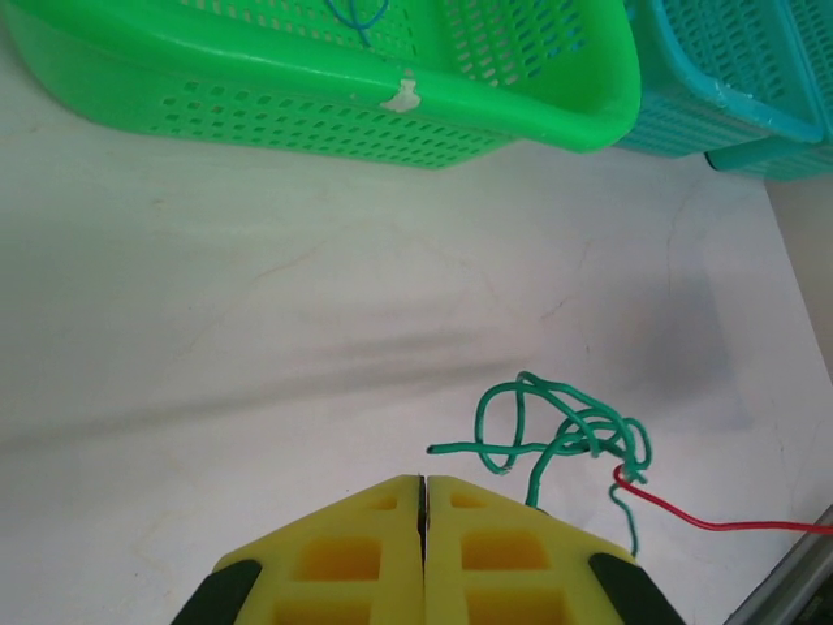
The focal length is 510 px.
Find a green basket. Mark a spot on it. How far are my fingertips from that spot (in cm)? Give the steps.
Where the fingertips would meet: pixel (425, 502), depth ≈ 9.4 cm
Green basket: pixel (456, 78), depth ≈ 15.0 cm
Ahead = object depth − fingertip depth = 15.0 − 9.4 = 5.6 cm
Right of the fingertips ≈ 1.0 cm
Down from the fingertips ≈ -10.3 cm
Distance = √(ahead² + right² + down²) = √(5.6² + 1.0² + (-10.3)²) = 11.8 cm
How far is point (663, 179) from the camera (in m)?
0.45
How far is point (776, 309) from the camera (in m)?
0.53
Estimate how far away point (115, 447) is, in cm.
16.1
